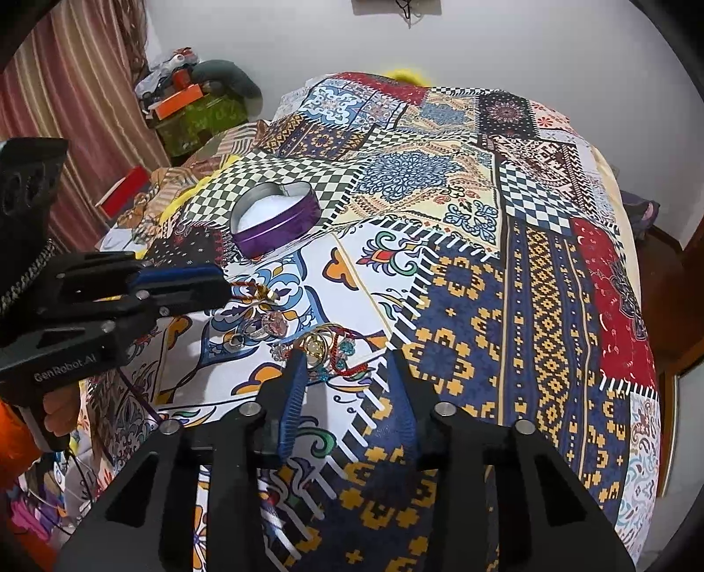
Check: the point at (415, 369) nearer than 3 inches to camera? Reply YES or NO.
NO.

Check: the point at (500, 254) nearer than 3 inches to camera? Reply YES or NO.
NO.

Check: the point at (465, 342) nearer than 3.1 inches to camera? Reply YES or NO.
NO.

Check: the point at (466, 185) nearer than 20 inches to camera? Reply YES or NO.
YES.

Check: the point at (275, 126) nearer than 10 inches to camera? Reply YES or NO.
NO.

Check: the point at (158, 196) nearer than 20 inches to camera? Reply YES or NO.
NO.

